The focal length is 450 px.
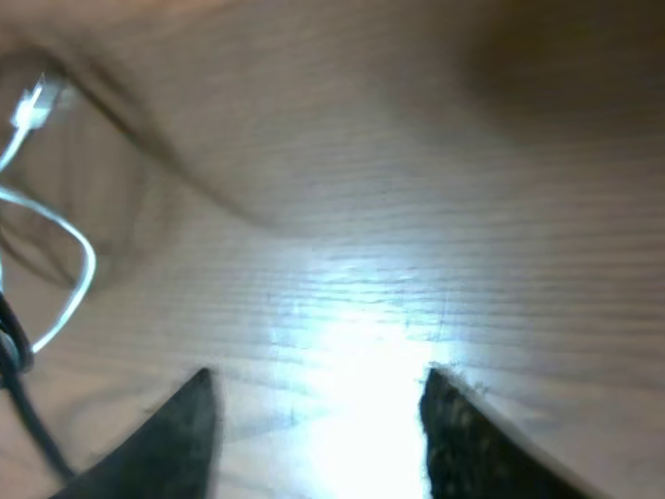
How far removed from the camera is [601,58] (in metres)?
0.153

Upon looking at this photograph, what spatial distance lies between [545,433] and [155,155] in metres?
0.210

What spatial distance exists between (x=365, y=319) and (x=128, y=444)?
14.0cm

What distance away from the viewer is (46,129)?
219 mm

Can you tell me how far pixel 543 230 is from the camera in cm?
17.2

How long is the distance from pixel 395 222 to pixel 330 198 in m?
0.029

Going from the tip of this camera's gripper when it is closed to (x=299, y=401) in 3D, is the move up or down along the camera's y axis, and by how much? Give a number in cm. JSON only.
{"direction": "down", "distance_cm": 4.0}

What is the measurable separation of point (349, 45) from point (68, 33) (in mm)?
136

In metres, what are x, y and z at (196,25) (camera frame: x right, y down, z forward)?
(-0.058, -0.095, 0.186)

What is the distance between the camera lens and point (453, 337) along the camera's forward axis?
0.627 ft

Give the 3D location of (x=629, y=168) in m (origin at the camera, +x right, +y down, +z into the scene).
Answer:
(0.102, -0.028, 0.159)

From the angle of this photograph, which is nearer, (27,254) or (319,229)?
(319,229)

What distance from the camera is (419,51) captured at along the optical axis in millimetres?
167

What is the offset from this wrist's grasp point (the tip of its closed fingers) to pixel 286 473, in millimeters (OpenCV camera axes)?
(-19, 83, 139)

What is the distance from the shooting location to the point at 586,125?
0.523 feet

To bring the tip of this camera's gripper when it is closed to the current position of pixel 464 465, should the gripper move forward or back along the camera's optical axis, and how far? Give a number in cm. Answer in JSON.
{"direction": "back", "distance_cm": 3.0}

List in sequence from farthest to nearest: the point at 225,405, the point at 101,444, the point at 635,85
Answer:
the point at 101,444 > the point at 225,405 > the point at 635,85

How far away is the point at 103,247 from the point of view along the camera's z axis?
0.749 feet

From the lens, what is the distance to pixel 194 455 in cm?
8.4

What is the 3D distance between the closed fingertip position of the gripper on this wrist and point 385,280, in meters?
0.104

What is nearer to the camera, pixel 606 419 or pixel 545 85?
pixel 545 85

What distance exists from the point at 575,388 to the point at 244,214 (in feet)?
0.509

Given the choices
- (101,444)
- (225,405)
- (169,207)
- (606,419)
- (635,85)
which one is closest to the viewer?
(635,85)

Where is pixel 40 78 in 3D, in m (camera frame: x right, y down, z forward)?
(-0.144, -0.085, 0.212)

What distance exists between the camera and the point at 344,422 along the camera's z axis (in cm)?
21.6

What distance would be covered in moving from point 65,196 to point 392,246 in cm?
17.1
